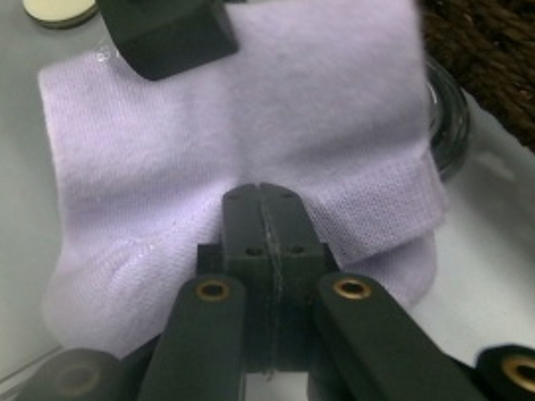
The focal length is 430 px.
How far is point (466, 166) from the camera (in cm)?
13.9
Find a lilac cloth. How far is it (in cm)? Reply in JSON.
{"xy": [299, 115], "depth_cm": 8.9}
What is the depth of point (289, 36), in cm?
8.1
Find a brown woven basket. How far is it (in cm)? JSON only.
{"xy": [534, 18], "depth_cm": 12.1}
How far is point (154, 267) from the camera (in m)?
0.090
